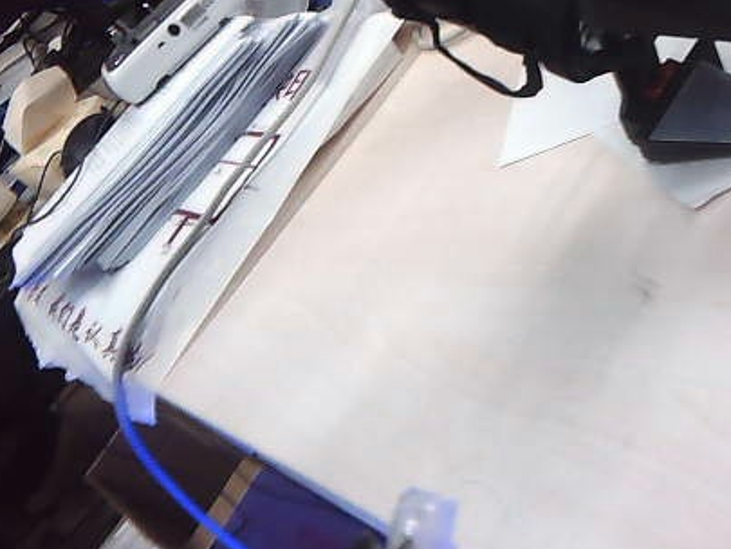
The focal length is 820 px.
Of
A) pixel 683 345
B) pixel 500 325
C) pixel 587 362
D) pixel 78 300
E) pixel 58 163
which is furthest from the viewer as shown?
pixel 58 163

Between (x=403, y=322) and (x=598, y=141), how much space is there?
5.78 inches

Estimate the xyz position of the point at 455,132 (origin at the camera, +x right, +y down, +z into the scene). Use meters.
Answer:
(0.061, -0.097, 0.552)

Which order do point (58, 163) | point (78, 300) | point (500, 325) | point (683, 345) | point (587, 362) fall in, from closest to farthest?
point (683, 345), point (587, 362), point (500, 325), point (78, 300), point (58, 163)

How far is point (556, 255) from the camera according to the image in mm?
402

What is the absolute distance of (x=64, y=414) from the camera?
1.861 meters

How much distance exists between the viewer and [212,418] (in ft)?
1.779

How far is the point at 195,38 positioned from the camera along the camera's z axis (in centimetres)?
82.6

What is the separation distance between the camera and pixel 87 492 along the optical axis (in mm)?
1744

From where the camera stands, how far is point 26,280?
784mm

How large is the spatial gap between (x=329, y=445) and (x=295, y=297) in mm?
149

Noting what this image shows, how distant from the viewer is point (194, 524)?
1.195 m

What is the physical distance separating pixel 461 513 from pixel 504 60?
1.117 ft

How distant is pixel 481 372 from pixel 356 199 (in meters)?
0.235

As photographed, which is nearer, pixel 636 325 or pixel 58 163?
pixel 636 325

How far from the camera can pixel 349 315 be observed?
0.502 metres

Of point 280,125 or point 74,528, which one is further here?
point 74,528

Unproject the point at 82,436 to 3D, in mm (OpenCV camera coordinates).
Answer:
(-571, 326, 1781)

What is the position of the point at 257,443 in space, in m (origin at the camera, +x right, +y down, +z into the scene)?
(-0.061, 0.096, 0.488)

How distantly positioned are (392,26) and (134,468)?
832 mm

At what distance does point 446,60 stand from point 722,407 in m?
0.413

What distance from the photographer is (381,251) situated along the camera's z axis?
1.712 ft

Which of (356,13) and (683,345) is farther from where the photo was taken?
(356,13)
